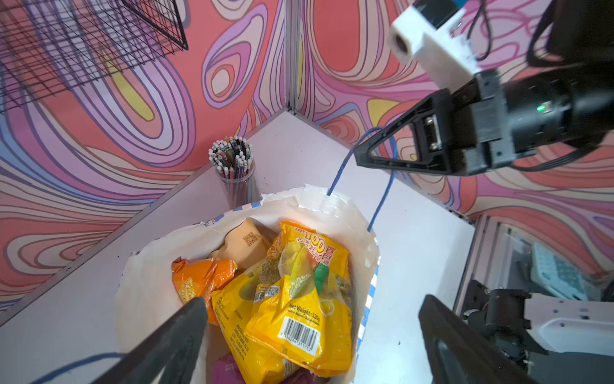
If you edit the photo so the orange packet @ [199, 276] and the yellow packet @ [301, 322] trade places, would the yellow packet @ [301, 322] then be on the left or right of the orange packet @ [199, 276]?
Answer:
left
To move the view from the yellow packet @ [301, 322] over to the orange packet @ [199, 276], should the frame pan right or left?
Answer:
left
